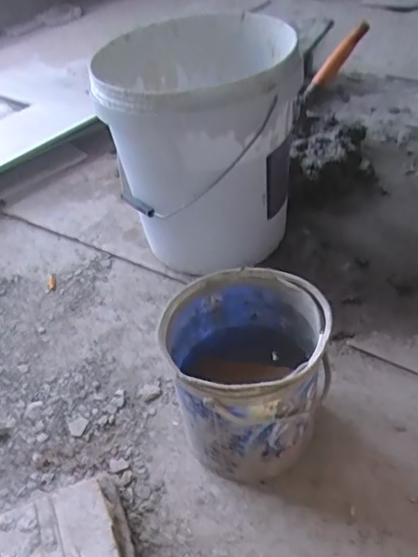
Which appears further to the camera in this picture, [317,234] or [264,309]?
[317,234]

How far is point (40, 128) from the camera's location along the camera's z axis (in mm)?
1236

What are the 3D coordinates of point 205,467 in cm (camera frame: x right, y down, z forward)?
(-0.4, 23.1, 62.9)

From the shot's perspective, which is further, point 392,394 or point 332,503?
point 392,394

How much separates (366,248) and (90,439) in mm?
525

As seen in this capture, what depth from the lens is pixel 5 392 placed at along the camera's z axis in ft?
2.422

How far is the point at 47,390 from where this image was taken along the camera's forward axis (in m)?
0.739

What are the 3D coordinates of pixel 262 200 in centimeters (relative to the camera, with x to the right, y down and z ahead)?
(8.0, -11.5, 78.2)

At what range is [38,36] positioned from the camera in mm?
1704

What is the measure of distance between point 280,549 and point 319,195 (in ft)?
1.941

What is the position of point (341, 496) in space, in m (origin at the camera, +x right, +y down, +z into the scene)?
(0.153, 0.250, 0.586)

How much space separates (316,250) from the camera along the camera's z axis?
89.7cm

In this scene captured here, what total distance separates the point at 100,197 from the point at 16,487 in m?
0.597

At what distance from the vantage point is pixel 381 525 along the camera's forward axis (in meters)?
0.560

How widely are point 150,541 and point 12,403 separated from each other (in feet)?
0.939

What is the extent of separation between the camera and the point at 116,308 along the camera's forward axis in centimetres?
84.6

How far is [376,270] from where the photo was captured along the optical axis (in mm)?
837

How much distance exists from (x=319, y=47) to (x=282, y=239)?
619 millimetres

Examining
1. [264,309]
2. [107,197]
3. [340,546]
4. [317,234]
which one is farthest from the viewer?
[107,197]

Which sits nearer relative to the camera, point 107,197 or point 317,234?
point 317,234

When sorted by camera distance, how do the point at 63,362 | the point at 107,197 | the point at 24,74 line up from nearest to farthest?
1. the point at 63,362
2. the point at 107,197
3. the point at 24,74

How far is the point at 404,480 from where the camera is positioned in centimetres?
59.0

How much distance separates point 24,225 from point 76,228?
11.5 cm
